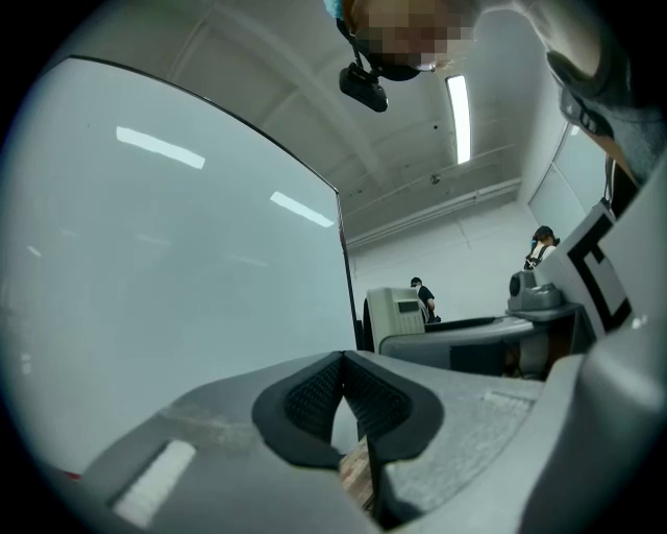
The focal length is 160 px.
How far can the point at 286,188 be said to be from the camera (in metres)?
0.456

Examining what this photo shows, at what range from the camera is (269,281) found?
340 mm

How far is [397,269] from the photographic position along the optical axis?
3588 mm

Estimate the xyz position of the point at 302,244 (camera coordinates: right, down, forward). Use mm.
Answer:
(-96, -69, 454)

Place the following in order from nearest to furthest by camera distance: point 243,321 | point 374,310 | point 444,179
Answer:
point 374,310 → point 243,321 → point 444,179

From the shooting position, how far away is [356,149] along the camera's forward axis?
2.600m

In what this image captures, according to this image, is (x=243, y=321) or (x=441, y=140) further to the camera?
(x=441, y=140)

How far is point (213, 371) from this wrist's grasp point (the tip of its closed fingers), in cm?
26.8

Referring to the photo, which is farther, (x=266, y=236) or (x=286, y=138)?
(x=286, y=138)

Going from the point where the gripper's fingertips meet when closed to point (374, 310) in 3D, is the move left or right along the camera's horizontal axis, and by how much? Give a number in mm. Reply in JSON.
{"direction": "right", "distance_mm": 31}

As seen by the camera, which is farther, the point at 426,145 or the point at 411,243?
the point at 411,243

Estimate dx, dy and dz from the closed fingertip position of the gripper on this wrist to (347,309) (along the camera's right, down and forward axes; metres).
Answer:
(0.035, 0.091, 0.424)

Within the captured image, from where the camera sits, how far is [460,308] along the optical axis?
2.778 meters

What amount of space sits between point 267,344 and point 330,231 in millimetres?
439

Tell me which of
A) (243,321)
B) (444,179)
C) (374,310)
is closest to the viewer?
(374,310)

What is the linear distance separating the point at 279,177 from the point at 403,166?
3497mm

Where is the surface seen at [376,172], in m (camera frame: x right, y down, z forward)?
(0.898, -2.069, 3.039)

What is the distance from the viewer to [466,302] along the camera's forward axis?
8.960 feet

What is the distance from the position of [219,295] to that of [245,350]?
0.382 ft

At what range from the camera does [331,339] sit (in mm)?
440

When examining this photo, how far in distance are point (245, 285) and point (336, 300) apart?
28.9 centimetres

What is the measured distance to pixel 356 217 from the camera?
13.406 feet

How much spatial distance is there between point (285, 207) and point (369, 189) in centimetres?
354.4

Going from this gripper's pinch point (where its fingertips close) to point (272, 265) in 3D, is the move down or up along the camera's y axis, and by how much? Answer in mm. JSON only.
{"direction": "up", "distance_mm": 59}

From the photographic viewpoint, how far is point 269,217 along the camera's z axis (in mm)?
382

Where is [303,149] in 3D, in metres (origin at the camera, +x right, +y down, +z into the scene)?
(-0.598, -2.250, 2.540)

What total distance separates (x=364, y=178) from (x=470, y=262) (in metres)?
2.966
